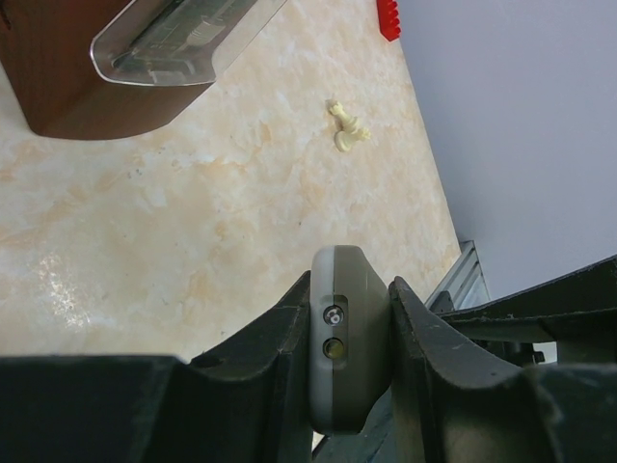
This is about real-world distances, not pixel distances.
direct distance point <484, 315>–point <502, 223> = 66 centimeters
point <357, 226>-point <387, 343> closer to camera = Point <387, 343>
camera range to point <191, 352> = 29 centimeters
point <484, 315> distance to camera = 17 centimeters
